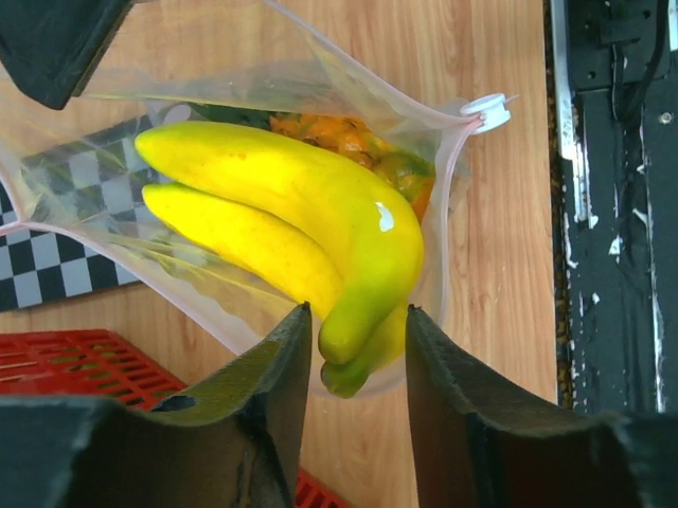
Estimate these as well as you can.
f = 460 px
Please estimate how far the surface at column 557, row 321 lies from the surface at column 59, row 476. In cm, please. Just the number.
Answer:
40
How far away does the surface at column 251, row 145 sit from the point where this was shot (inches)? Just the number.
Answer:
8
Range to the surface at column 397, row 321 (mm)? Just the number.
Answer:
157
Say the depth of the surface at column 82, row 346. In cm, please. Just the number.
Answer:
45
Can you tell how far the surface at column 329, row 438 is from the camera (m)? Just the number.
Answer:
0.44
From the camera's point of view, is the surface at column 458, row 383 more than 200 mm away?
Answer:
No.
